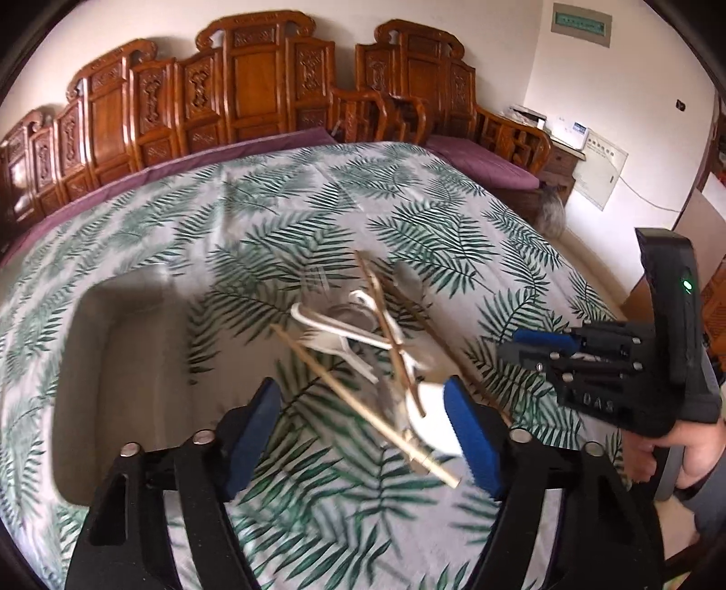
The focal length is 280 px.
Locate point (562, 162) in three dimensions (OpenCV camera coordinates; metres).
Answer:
(1.118, -0.819, 1.097)

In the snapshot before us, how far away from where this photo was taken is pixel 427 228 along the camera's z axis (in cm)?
36.7

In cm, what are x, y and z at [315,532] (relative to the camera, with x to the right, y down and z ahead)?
(-3.1, 14.4, 13.6)

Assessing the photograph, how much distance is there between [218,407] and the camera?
0.185 m

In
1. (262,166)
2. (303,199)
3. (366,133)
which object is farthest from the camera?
(366,133)

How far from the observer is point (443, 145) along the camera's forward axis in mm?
983

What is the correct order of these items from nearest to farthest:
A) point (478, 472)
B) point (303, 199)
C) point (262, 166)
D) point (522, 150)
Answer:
point (478, 472) → point (303, 199) → point (262, 166) → point (522, 150)

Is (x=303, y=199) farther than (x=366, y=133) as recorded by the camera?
No

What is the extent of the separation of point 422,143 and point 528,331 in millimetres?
756

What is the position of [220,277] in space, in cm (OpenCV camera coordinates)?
(-15.4, -3.4, 27.4)

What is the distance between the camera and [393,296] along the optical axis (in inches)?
10.93

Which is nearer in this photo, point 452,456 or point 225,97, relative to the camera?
point 452,456

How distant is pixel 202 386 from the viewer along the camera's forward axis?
19.4cm

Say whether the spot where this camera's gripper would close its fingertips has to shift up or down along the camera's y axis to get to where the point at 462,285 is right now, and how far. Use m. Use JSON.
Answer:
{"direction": "up", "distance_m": 0.061}

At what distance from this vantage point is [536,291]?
12.16 inches

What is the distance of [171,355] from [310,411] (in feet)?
0.451

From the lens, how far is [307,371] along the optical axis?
0.709 feet

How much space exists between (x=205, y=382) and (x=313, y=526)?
0.139 metres

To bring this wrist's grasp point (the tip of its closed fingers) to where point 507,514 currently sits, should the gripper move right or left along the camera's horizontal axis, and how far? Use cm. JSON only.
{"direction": "right", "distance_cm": 3.5}

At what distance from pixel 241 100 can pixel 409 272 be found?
114.3 centimetres

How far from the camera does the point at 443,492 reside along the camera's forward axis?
0.160 m

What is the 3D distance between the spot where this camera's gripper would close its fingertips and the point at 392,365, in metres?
0.100

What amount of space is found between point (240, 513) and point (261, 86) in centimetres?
132.8

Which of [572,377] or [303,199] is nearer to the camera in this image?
[572,377]

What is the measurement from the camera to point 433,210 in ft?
1.332

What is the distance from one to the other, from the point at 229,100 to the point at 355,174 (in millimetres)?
901

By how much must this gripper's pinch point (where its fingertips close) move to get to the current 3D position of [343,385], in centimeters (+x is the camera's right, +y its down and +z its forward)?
(-1.4, 2.1, 6.9)
